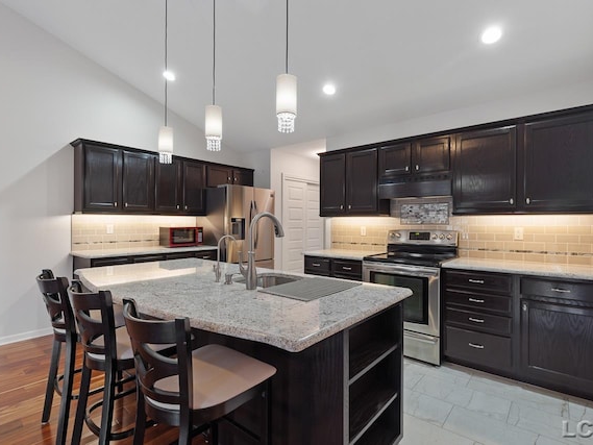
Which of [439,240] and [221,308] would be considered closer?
[221,308]

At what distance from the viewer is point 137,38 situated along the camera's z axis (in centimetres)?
366

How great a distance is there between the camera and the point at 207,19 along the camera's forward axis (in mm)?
3197

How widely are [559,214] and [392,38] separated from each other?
2.07 metres

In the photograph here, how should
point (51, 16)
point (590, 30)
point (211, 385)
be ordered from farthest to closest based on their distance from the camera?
point (51, 16)
point (590, 30)
point (211, 385)

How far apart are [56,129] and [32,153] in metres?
0.39

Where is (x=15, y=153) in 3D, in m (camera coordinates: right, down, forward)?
(-3.16, -0.77, 3.67)

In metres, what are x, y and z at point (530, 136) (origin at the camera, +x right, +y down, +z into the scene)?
(2.06, -0.76, 2.77)

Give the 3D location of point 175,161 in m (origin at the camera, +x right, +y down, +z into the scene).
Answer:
(-1.75, -0.89, 4.71)

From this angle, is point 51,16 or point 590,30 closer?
point 590,30

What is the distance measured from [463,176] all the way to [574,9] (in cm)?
144

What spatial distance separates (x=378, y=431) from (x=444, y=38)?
2.98m

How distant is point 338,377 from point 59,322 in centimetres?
169

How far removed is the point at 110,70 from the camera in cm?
435

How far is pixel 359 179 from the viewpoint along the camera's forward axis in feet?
13.0

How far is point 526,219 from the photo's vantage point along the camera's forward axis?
309cm

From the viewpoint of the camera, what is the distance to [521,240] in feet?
10.2

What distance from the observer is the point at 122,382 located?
2019 mm

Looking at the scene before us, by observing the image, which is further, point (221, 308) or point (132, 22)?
point (132, 22)

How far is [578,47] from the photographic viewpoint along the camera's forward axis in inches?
99.4

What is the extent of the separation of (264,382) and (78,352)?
274 centimetres

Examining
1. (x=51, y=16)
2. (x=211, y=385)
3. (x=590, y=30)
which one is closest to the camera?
(x=211, y=385)

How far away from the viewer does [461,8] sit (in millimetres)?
2405
